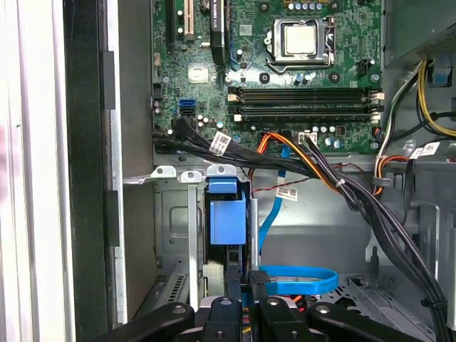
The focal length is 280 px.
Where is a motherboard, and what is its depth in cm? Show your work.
Pixel: (249, 68)
Endpoints: (152, 76), (380, 76)
Size in the image = 380 - 152 = 228 px
True size ≈ 24.5 cm
Distance = focal length × true size / size in the image = 280 × 24.5 / 228 = 30.1 cm
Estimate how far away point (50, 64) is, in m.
0.32
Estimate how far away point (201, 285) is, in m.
0.18
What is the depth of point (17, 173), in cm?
33.1
